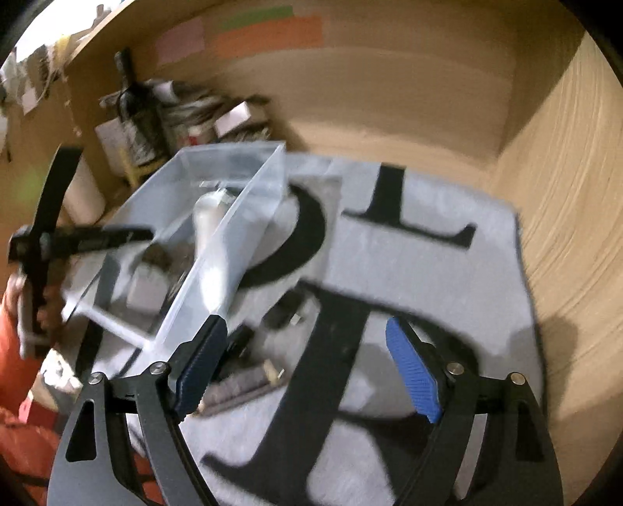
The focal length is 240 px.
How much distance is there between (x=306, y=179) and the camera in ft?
1.12

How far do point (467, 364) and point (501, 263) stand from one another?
0.460 feet

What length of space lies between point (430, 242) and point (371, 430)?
8.03 inches

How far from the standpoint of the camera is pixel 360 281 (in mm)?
221

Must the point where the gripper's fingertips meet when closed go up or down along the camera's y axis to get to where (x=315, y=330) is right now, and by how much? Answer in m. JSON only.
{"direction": "down", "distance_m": 0.024}

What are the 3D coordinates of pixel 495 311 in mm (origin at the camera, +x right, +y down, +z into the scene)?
(190, 54, 179)

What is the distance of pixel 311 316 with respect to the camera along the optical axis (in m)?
0.20

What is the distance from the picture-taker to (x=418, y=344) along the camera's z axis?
0.08 metres

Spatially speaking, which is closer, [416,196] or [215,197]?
[215,197]

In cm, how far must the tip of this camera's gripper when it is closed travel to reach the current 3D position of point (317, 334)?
6.6

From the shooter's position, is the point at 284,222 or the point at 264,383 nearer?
the point at 264,383

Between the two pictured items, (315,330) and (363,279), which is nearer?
(315,330)

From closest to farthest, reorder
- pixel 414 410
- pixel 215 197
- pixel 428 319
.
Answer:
pixel 414 410
pixel 428 319
pixel 215 197

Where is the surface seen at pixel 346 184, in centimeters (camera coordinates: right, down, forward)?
(5.9, -10.4, 32.8)

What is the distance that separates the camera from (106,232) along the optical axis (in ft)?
0.54

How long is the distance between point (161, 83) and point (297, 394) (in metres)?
0.49

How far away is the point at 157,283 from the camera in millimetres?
198

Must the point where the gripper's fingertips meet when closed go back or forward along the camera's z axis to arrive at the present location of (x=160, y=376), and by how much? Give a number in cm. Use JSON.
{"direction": "back", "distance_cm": 6.6}

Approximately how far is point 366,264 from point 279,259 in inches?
3.48

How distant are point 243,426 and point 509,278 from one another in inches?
11.84

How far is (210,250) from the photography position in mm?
164

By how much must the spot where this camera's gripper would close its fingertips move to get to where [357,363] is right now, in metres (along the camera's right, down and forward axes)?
(0.040, 0.046, 0.040)

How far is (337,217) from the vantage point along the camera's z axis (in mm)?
284

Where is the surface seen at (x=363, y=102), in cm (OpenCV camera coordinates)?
(9.9, -26.1, 33.5)

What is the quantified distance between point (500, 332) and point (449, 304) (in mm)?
65

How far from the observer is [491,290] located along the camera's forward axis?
19.5cm

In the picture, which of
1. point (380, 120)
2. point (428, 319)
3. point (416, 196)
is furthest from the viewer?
point (380, 120)
